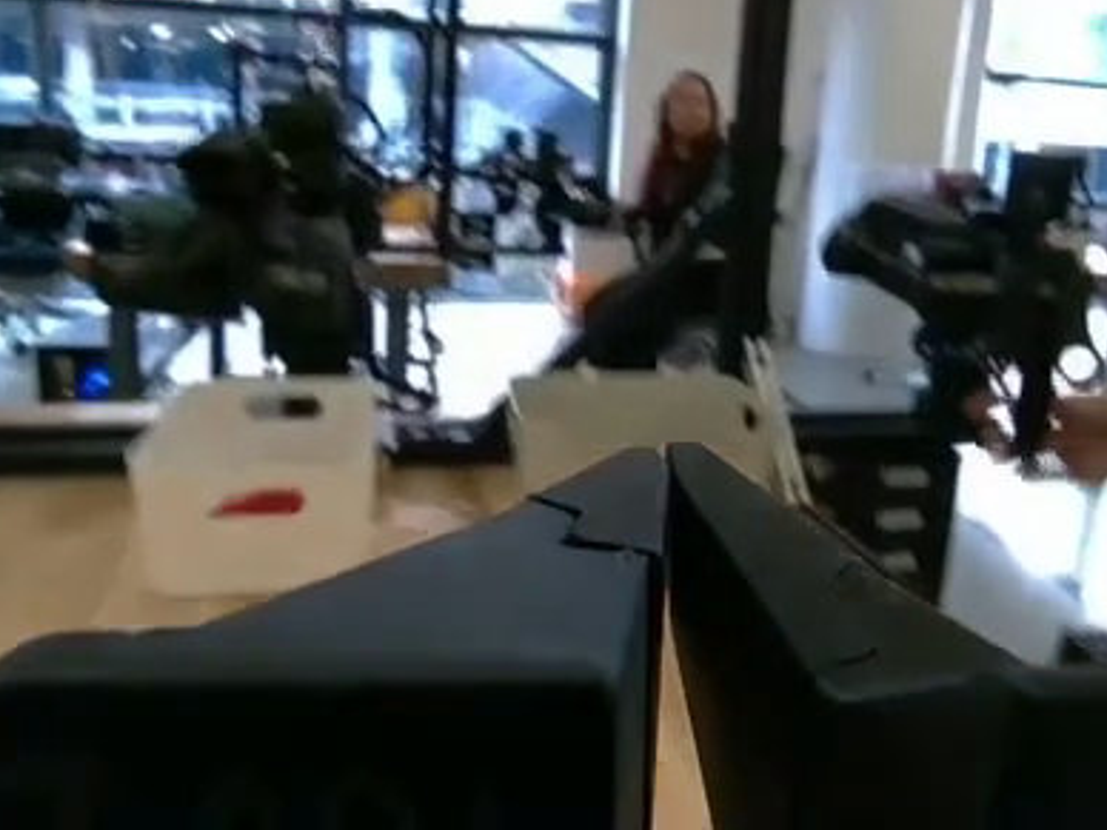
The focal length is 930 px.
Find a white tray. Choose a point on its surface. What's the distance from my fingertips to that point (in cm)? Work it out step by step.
Where the fingertips would meet: at (660, 486), depth ≈ 11.0 cm
White tray: at (263, 483), depth ≈ 52.9 cm
Forward = object depth - fingertip depth = 52.9 - 11.0 = 41.9 cm
Right of the fingertips ≈ -18.8 cm
Down from the fingertips ≈ 7.2 cm
Total distance = sqrt(forward^2 + right^2 + down^2) = sqrt(41.9^2 + (-18.8)^2 + 7.2^2) = 46.5 cm
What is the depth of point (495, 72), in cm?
402.6
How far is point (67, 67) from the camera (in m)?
3.704
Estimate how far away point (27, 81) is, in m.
3.682
